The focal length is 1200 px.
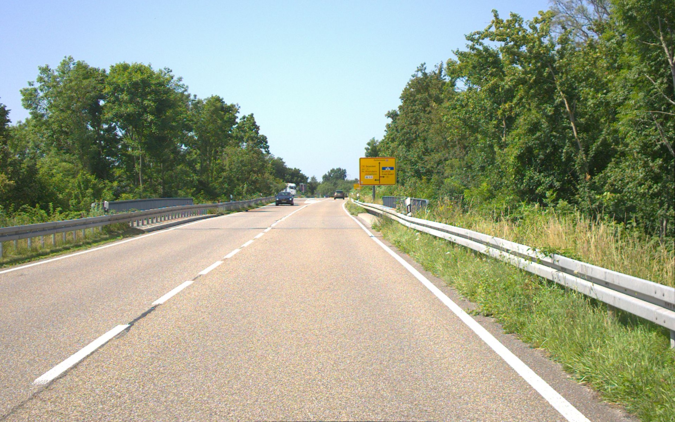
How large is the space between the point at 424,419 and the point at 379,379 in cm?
163

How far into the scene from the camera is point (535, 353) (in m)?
11.1

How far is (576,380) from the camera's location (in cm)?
941

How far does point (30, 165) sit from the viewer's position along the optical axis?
6978cm

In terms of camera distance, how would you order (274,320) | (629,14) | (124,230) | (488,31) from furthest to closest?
(124,230), (488,31), (629,14), (274,320)

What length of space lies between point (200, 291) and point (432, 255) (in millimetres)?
7179

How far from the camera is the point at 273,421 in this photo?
25.9 feet

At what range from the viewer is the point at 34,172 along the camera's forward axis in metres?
68.0

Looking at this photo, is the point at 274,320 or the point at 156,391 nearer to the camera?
the point at 156,391

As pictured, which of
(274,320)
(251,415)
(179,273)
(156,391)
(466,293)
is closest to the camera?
(251,415)

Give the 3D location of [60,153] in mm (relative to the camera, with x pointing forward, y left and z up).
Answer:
(79015, 18016, 3445)

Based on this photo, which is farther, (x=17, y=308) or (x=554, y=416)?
(x=17, y=308)

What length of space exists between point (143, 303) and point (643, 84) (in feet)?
46.9

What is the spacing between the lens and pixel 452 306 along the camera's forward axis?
15.2m

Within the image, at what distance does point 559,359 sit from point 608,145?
2494 cm

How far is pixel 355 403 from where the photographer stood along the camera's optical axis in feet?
27.9

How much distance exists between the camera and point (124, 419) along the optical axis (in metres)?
7.97

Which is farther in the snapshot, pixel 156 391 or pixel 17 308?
pixel 17 308

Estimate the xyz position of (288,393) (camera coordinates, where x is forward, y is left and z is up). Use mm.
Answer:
(8969, 350, -1379)

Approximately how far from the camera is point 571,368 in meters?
9.97

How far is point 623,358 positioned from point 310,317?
5688 millimetres

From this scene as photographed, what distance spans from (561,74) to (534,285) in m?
24.1

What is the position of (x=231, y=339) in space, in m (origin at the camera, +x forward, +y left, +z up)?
(12.21, 1.06, -1.34)
